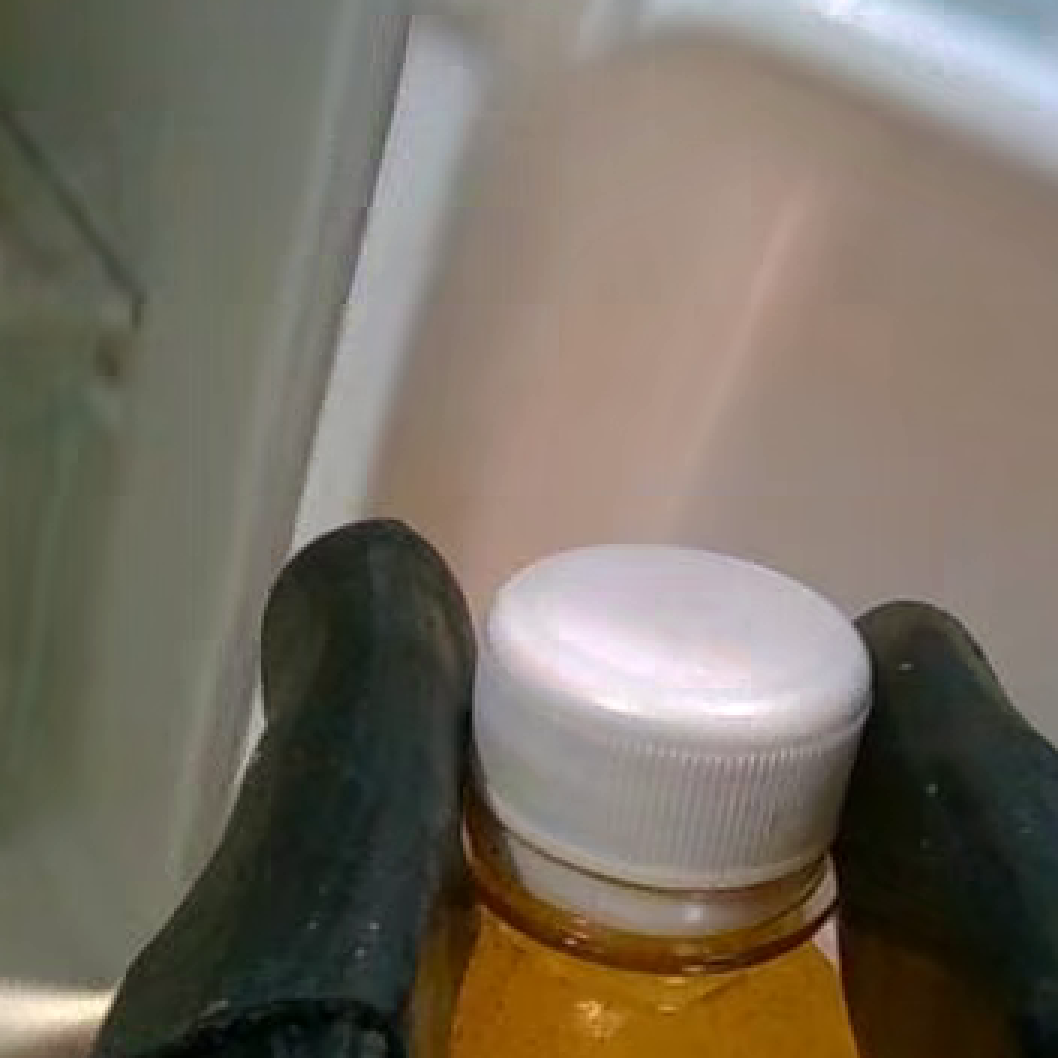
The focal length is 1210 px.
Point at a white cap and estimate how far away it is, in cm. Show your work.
Position in the image: (668, 707)
Opposite edges: (475, 701), (846, 776)
Apparent size = √((846 - 475)² + (776 - 701)²) = 379 px
True size ≈ 2.5 cm
Distance from the camera = focal length · true size / apparent size = 1210 · 2.5 / 379 = 8.0 cm
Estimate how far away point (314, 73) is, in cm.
23.8
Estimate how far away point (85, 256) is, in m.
0.332
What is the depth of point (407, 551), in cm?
9.2
